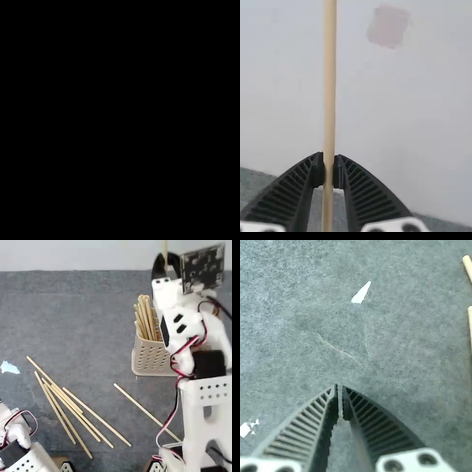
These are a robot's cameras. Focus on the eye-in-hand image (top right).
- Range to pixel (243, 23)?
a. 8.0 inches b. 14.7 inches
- b.
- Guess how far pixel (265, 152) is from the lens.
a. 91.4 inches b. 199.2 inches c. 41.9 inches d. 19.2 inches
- d.
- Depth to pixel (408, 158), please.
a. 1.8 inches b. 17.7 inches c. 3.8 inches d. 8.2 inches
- b.
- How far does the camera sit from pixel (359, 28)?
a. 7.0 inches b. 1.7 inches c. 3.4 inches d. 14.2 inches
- d.
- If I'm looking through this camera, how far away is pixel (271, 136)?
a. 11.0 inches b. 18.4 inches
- b.
